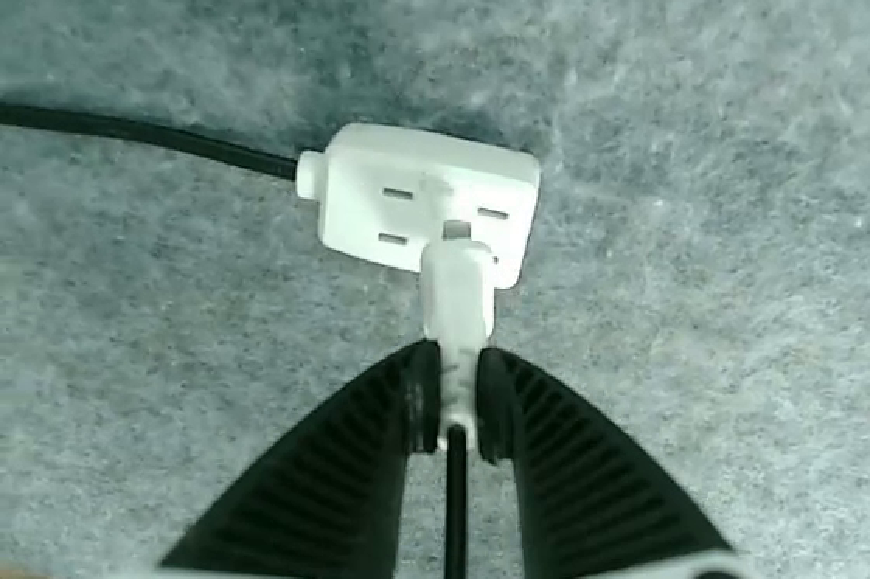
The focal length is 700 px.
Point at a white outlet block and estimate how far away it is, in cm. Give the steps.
Location: (389, 183)
Opposite edges: (297, 175), (530, 225)
Apparent span = sqrt((530 - 297)**2 + (225 - 175)**2) = 238 px
True span ~ 5.6 cm
Depth = focal length * true span / apparent span = 700 * 5.6 / 238 = 16.5 cm
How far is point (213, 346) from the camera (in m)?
0.197
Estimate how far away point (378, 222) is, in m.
0.164
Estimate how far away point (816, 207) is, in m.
0.177
